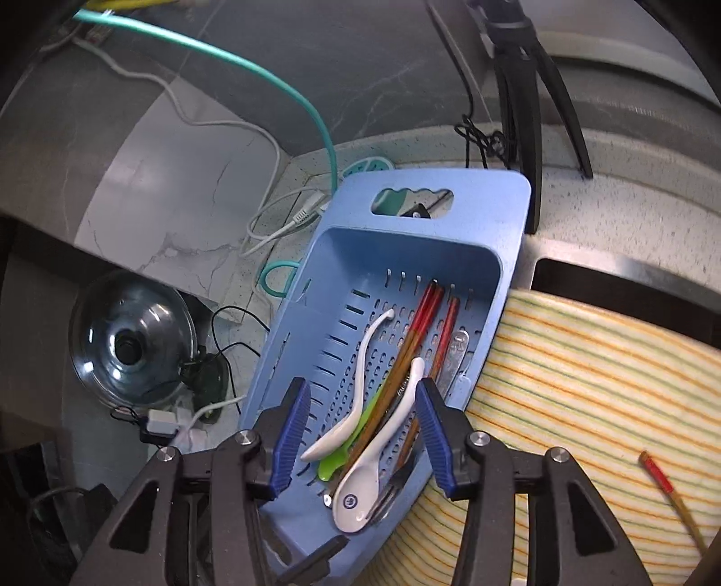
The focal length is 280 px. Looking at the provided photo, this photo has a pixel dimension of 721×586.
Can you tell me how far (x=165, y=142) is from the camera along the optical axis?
27.4 centimetres

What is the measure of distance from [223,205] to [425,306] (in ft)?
1.150

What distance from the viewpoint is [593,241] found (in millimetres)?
178

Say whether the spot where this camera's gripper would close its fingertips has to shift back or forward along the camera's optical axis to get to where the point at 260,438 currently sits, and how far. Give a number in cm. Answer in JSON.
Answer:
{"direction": "back", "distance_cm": 5.3}

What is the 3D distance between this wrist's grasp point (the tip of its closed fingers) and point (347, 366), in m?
0.152

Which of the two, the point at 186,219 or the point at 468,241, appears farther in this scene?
the point at 186,219

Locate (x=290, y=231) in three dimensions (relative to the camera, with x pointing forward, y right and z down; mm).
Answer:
(343, -92, -105)

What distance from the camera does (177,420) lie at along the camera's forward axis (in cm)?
39.9

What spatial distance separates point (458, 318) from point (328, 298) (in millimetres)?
127

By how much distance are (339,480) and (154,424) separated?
38.0cm

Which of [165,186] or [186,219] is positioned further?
[186,219]

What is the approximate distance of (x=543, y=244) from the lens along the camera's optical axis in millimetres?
206

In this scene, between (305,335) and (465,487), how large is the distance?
0.222 metres

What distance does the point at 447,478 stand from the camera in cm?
6.8

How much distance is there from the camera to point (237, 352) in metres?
0.425

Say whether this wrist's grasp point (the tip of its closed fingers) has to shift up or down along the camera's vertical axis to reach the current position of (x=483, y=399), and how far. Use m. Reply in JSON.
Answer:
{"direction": "down", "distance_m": 0.022}

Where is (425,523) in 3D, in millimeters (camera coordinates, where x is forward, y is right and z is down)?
(161, 47, 157)

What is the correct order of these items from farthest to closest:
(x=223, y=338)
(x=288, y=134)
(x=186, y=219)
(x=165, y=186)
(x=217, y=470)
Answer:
(x=223, y=338) → (x=288, y=134) → (x=186, y=219) → (x=165, y=186) → (x=217, y=470)

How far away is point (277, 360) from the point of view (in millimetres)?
252

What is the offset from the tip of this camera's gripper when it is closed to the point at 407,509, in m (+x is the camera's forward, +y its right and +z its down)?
(0.003, 0.025, 0.078)

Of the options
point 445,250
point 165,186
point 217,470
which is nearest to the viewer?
point 217,470

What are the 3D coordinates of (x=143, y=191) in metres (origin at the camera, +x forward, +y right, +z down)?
(0.277, -0.311, -0.173)

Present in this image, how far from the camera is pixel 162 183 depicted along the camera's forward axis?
0.295 metres

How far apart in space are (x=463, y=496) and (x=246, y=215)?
0.467 m

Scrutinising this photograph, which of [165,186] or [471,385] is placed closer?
[471,385]

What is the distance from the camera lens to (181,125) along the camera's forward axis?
280 mm

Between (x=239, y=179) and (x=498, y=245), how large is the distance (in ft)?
1.339
